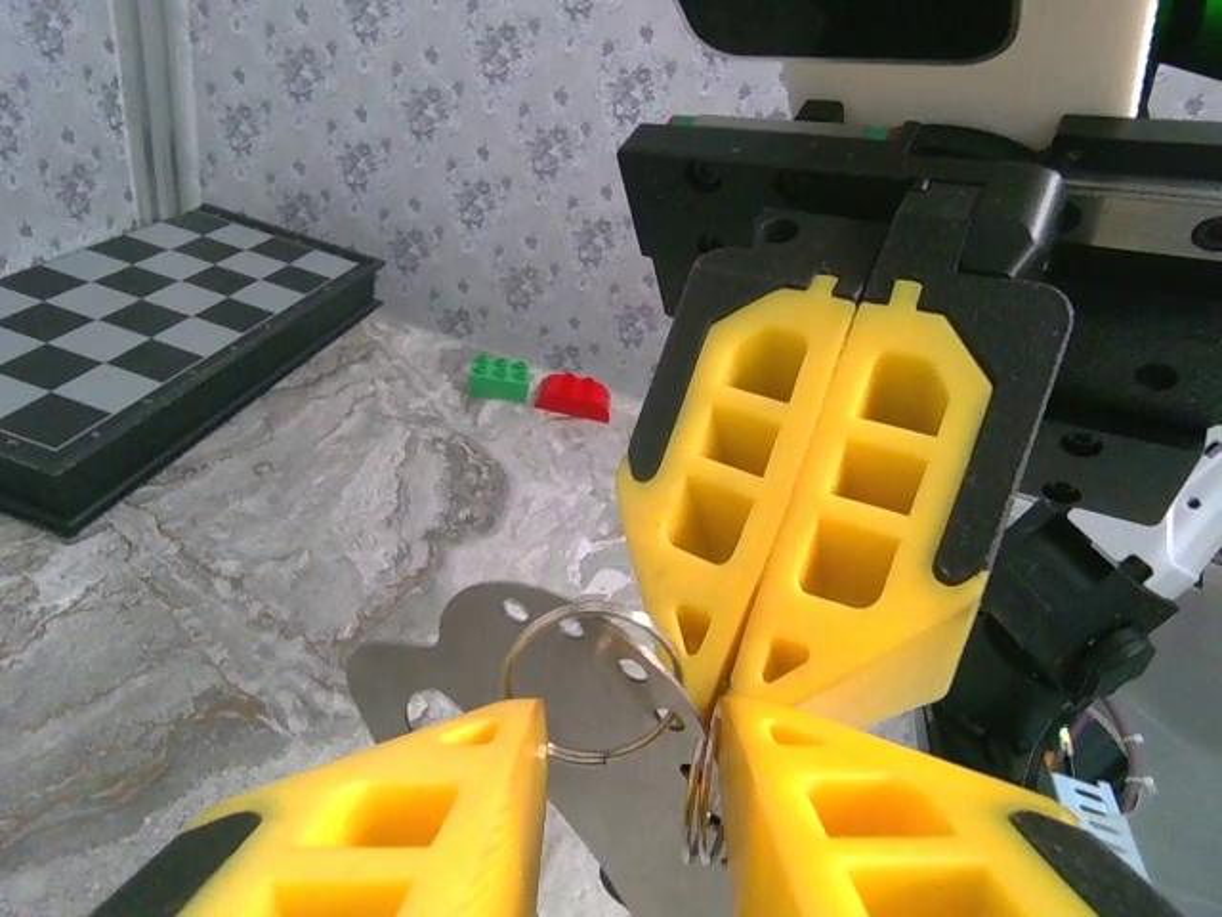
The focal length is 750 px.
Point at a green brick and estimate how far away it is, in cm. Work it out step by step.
Location: (499, 377)
Endpoints: (469, 373), (530, 383)
Apparent size = sqrt((530 - 469)**2 + (383 - 373)**2) = 62 px
True size ~ 4.9 cm
Depth = focal length * true size / apparent size = 750 * 4.9 / 62 = 59.3 cm
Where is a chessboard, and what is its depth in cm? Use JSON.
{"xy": [142, 335], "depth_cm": 49.6}
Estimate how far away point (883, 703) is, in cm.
9.9
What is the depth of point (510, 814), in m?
0.070
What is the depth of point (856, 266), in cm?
10.7
